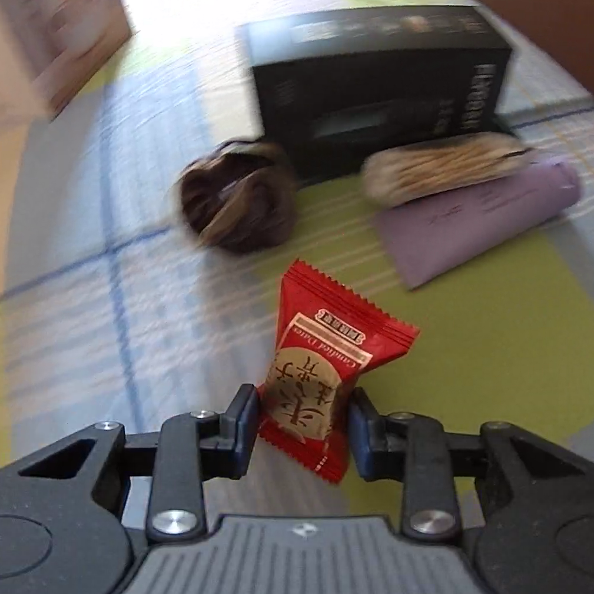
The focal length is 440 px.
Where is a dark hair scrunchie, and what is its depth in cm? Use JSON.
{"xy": [239, 198], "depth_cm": 17.1}
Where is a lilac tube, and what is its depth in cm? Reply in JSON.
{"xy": [484, 219], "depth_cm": 19.2}
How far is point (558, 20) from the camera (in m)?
0.25
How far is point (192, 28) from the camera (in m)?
0.33
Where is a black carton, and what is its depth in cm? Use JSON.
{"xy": [378, 92], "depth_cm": 18.4}
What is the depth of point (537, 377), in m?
0.17
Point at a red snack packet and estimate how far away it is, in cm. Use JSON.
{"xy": [322, 387], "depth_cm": 13.7}
